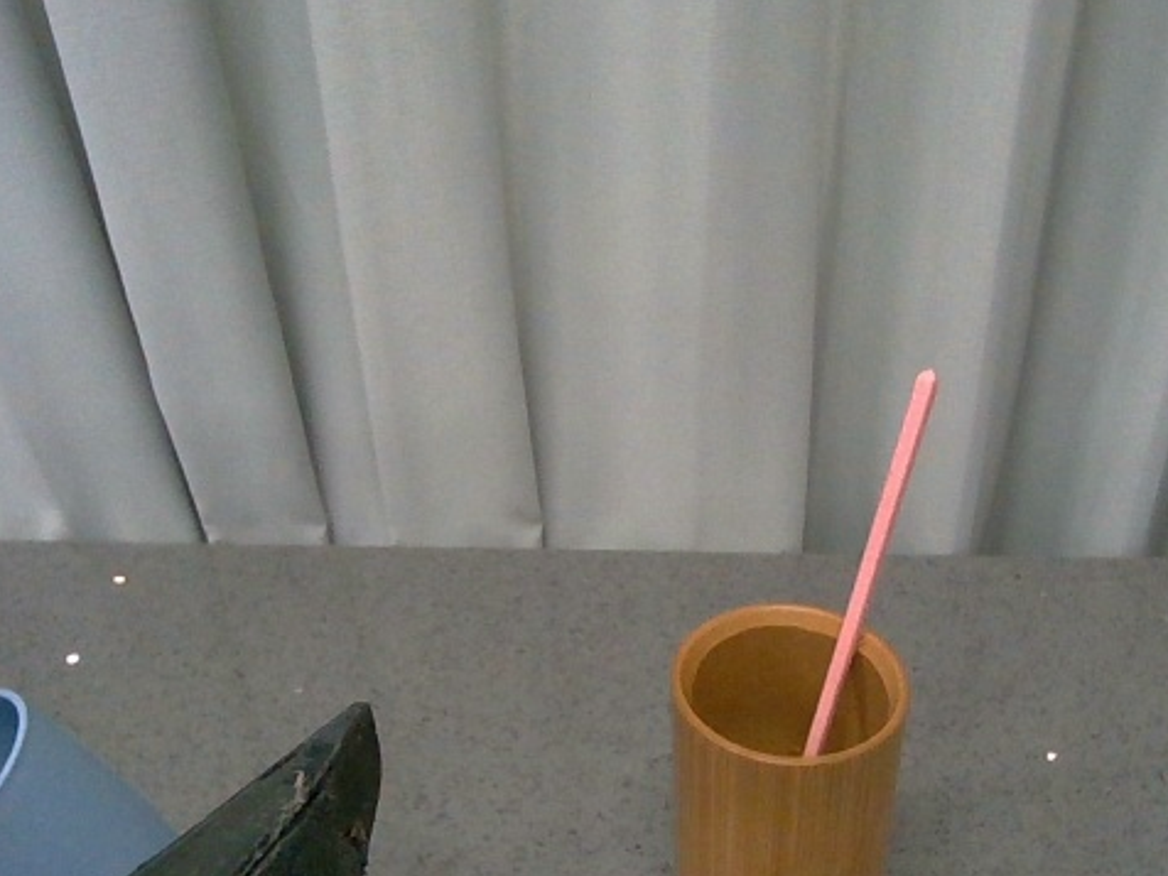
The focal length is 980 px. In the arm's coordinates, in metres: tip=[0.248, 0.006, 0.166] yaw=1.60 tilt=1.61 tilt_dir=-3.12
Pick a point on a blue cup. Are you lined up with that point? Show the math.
Blue cup: pixel (18, 828)
Where the gripper would land if lowered straight down: below the picture
Error right in the picture ~ -0.215 m
Error up in the picture ~ 0.138 m
Picture right, in the arm's axes = (cos(yaw), sin(yaw)) = (cos(1.60), sin(1.60)) = (-0.029, 1.000)
Picture up, in the arm's axes = (-sin(yaw), cos(yaw)) = (-1.000, -0.029)
Move = error right * picture right + error up * picture up = -0.215 * (-0.029, 1.000) + 0.138 * (-1.000, -0.029) = (-0.132, -0.219) m
Target = tip + move = (0.248, 0.006) + (-0.132, -0.219) = (0.116, -0.213) m
Length of the move = sqrt((-0.132)**2 + (-0.219)**2) = 0.256 m
Lined up (within 0.02 m)? 0.256 >= 0.02, so no
